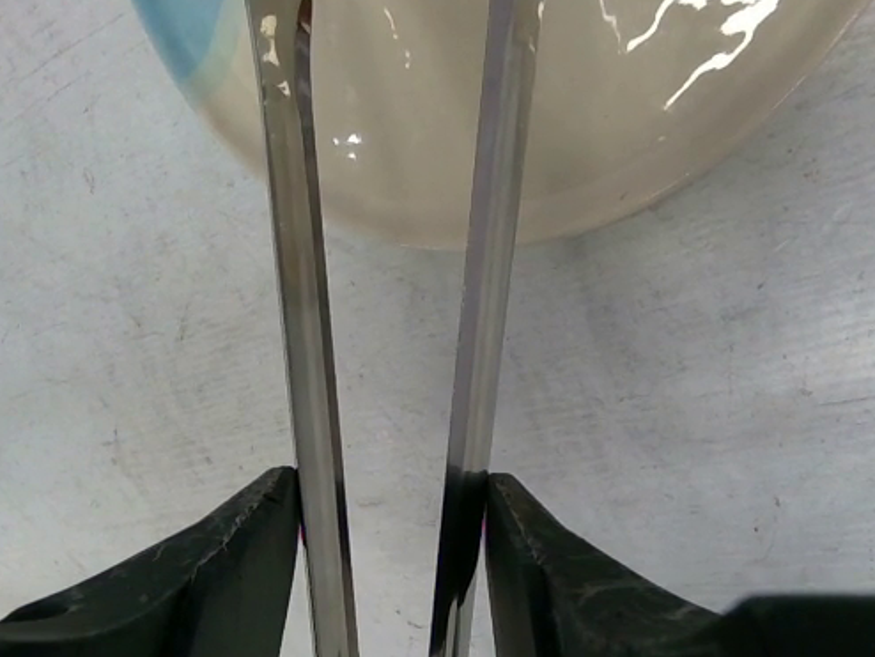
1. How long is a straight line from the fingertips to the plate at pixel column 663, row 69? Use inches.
4.5 in
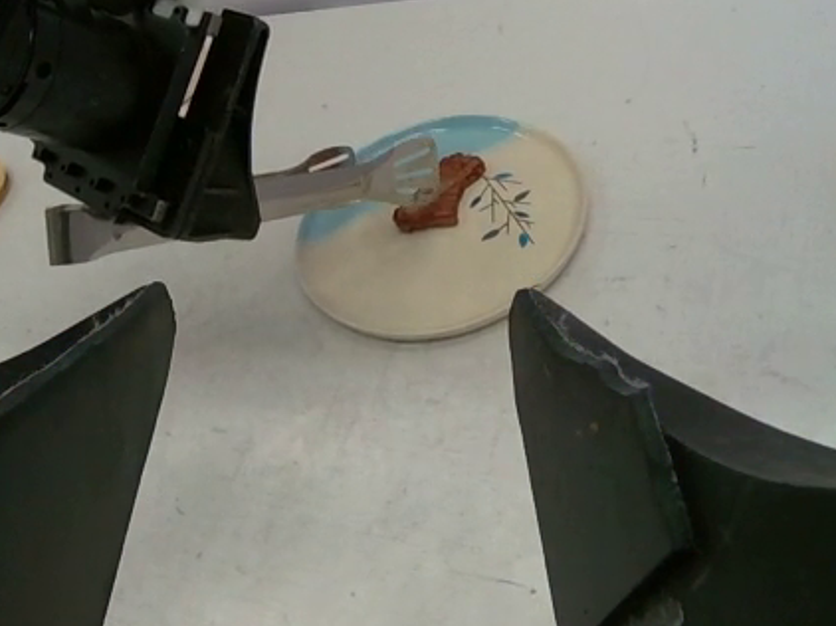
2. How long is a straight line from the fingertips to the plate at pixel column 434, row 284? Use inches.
14.3 in
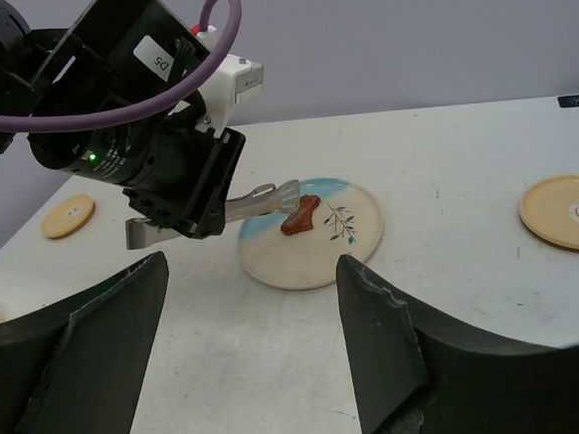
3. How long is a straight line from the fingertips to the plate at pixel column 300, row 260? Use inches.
14.6 in
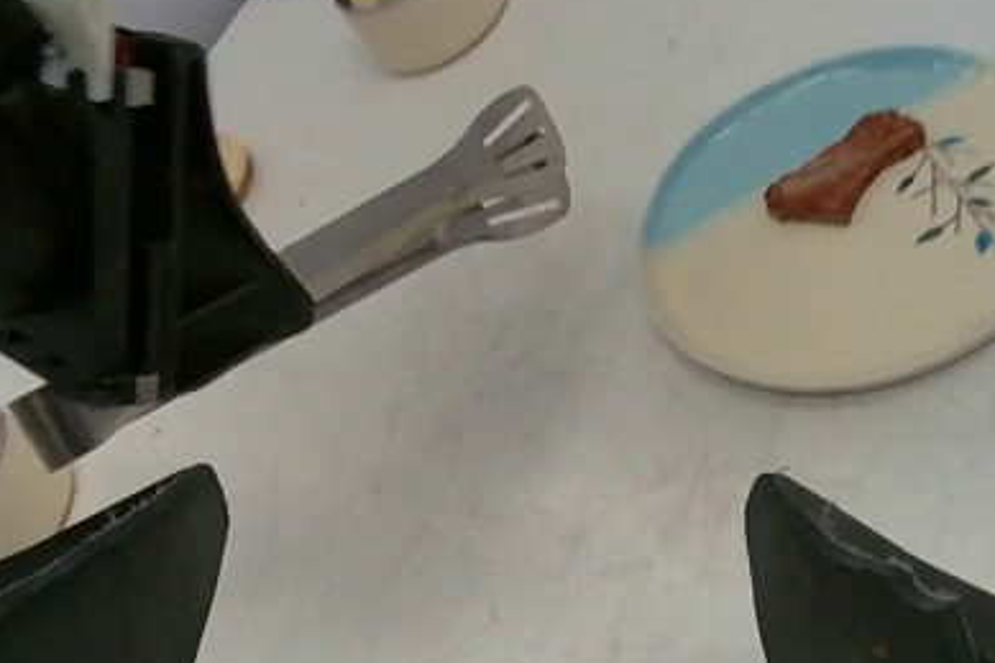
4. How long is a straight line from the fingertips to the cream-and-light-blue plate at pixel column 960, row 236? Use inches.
14.2 in
